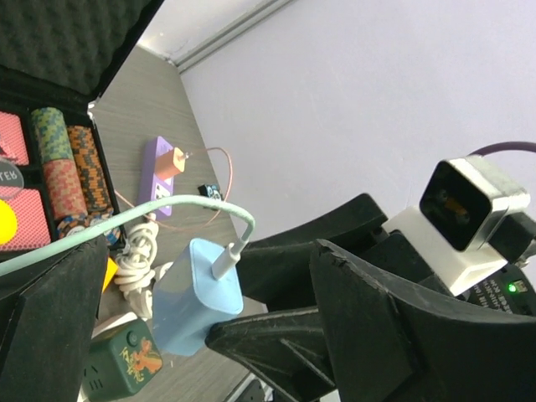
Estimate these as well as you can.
**Question:** fingertips to the green charger cube at <124, 362>, forward component along the gripper's pointing direction only?
A. 9.4 centimetres
B. 1.8 centimetres
C. 3.1 centimetres
D. 5.4 centimetres
**Answer:** B. 1.8 centimetres

**Question:** Figure out the distance from the fingertips to the blue cube socket at <198, 301>.
A. 2.7 centimetres
B. 1.4 centimetres
**Answer:** A. 2.7 centimetres

**Question:** What lateral offset separates the green charger cube at <124, 362> from the gripper's fingertips?
A. 8.1 centimetres to the left
B. 8.1 centimetres to the right
**Answer:** A. 8.1 centimetres to the left

